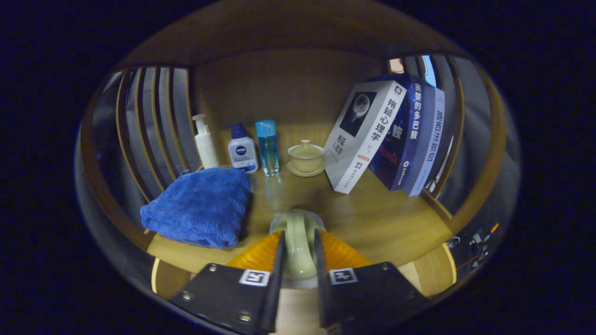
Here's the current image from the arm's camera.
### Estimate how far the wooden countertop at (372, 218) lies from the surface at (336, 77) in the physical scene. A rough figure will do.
Straight line: 15 in.

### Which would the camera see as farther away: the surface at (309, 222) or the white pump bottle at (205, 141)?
The white pump bottle at (205, 141) is farther.

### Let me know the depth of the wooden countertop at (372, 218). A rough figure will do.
It's 8 in away.

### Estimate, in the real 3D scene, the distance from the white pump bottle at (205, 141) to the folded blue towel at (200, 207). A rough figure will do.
8 in or so.

